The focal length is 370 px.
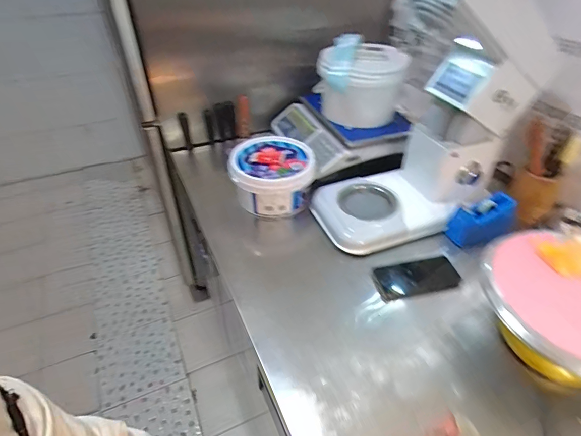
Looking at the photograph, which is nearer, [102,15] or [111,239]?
[102,15]

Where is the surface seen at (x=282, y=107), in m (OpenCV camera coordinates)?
(-0.025, -0.349, 1.183)

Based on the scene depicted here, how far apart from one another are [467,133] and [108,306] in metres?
1.501

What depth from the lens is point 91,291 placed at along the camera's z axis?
165.5cm

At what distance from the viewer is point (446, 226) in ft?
2.762

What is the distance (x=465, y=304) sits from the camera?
2.304ft

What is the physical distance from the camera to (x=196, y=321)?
154.6cm

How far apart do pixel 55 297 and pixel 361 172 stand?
1497 millimetres

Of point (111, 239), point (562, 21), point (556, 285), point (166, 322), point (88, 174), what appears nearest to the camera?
point (556, 285)

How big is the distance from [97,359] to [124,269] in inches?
17.73

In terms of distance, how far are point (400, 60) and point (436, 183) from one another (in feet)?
1.042

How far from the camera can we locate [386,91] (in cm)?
96.0

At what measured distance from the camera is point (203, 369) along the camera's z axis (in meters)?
1.422

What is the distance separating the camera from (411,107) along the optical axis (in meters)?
1.180

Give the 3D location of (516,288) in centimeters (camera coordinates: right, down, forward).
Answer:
(36.7, 11.5, 60.6)

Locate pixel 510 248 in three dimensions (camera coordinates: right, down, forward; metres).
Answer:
(0.378, 0.052, 0.641)

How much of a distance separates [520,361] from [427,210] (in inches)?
14.67

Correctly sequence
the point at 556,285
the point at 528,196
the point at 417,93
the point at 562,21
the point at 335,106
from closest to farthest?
the point at 556,285 < the point at 562,21 < the point at 528,196 < the point at 335,106 < the point at 417,93

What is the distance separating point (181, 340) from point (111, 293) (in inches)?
15.84

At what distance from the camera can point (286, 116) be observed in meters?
1.162

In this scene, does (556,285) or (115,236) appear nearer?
(556,285)

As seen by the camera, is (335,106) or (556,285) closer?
(556,285)

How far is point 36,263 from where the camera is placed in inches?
69.22
